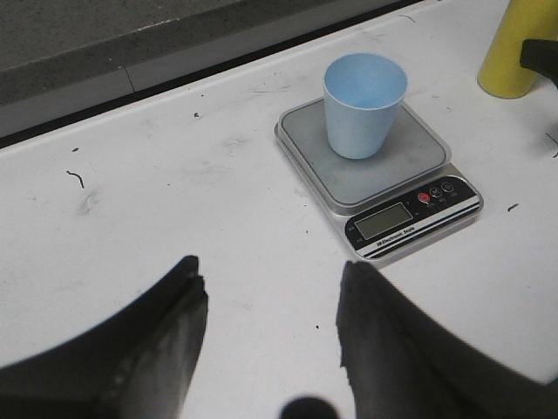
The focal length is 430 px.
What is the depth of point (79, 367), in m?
0.07
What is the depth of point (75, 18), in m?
0.50
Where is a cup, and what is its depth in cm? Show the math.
Position in the image: (364, 85)
Endpoints: (365, 53), (365, 157)
Size in the image = 157 − 53 = 104 px
True size ≈ 9.9 cm
Distance from the camera = focal length × true size / size in the image = 430 × 9.9 / 104 = 40.9 cm
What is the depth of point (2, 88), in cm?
46.1
